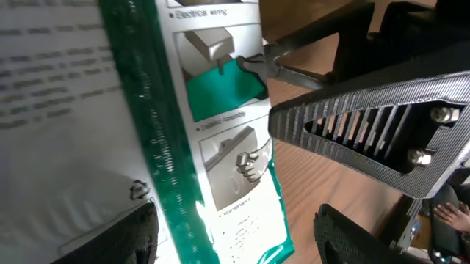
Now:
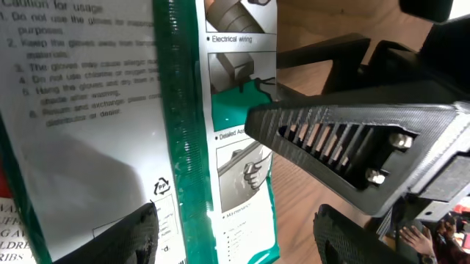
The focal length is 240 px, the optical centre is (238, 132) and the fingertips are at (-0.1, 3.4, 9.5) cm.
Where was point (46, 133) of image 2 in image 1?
out of view
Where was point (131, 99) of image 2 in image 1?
[84, 94]
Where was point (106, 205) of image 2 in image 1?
[73, 216]
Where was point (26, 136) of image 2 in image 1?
out of view
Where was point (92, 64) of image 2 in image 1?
[25, 57]
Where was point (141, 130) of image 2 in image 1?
[102, 128]
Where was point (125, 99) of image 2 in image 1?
[77, 95]
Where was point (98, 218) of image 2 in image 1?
[64, 233]
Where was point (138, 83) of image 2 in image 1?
[90, 76]
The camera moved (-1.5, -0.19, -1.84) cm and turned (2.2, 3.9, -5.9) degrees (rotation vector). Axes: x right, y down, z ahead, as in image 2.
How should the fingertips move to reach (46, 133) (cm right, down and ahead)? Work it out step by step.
Same point in image 1: out of view, so can't triangulate
Estimated depth: about 8.2 cm
Right of the camera = (x - centre x) * depth / focal length = (46 - 238) * 8.2 / 240 = -6.6 cm
Down from the camera = (y - centre y) * depth / focal length = (133 - 132) * 8.2 / 240 = 0.0 cm
Offset = (right, down, depth) - fingertips = (-6.6, 0.0, 8.2) - (-0.1, 3.4, 9.5) = (-6.5, -3.4, -1.3) cm
Is that point where the fingertips would close? no
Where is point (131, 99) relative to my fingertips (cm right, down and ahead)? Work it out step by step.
Same point in image 1: (84, 94)
Lens distortion: small
Without the rotation = (84, 94) rotated by (-2.2, -3.9, 5.9) degrees = (66, 85)
Disparity in x = 66 - 131 = -65 px
Pixels from centre = 66 - 238 = -172 px
Depth = (focal length * move right - pixels from centre * move ahead) / disparity = (240 * (-1.5) - (-172) * (-1.84)) / (-65) = (-360 - 316.48) / (-65) = -676.48 / (-65) = 10.4 cm
Right of the camera = (x - centre x) * depth / focal length = (131 - 238) * 10.4 / 240 = -4.6 cm
Down from the camera = (y - centre y) * depth / focal length = (99 - 132) * 10.4 / 240 = -1.4 cm
Offset = (right, down, depth) - fingertips = (-4.6, -1.4, 10.4) - (-0.1, 3.4, 9.5) = (-4.5, -4.8, 0.9) cm
Is that point where the fingertips would close? no
